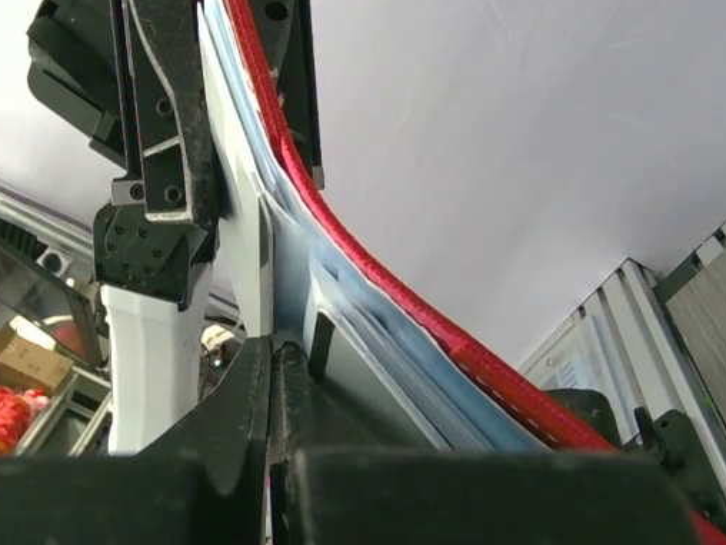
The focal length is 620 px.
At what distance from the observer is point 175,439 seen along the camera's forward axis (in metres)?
0.082

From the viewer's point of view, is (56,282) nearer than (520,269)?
Yes

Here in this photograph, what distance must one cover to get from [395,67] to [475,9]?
3.39 inches

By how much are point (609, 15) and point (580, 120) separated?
0.095m

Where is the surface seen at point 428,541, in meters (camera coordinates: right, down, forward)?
(0.003, 0.014, 0.032)

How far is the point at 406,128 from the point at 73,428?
412.0 cm

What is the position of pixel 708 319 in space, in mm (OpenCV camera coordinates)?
(279, 39, 544)

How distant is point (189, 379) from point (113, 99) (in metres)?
0.192

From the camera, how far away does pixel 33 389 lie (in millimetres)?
3878

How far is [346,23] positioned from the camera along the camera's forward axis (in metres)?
0.583

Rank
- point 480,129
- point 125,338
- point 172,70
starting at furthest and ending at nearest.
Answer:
1. point 480,129
2. point 125,338
3. point 172,70

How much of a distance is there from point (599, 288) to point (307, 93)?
22.44 inches

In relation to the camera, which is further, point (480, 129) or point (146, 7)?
point (480, 129)

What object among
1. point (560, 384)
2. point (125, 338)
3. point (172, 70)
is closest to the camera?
point (172, 70)

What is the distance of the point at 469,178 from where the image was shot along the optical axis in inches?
25.96

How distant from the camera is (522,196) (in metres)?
0.667

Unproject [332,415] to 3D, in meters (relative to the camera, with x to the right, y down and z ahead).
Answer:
(-0.005, 0.022, 0.095)

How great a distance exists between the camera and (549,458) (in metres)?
0.036

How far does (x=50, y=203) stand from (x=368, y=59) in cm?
42.6

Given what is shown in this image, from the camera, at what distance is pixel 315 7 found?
1.893 feet

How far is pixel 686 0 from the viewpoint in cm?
55.5

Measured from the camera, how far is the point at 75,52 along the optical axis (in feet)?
0.887

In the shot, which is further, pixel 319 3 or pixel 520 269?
pixel 520 269
